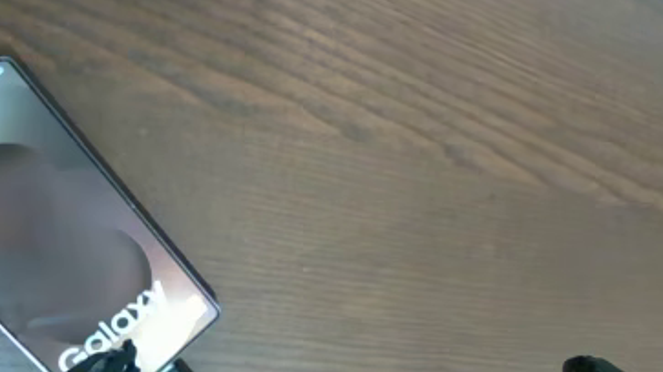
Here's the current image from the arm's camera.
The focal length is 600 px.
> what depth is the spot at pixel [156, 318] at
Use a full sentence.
Measured from the camera, the spot at pixel [156, 318] is 30.3 cm away.
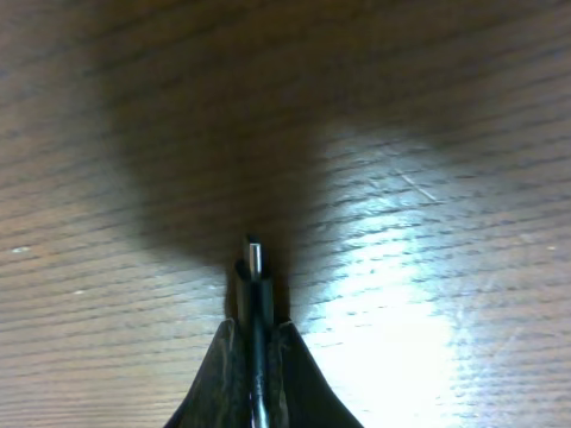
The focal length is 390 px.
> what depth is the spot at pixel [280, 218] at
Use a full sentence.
Measured from the camera, the spot at pixel [280, 218] is 7.9 cm away.
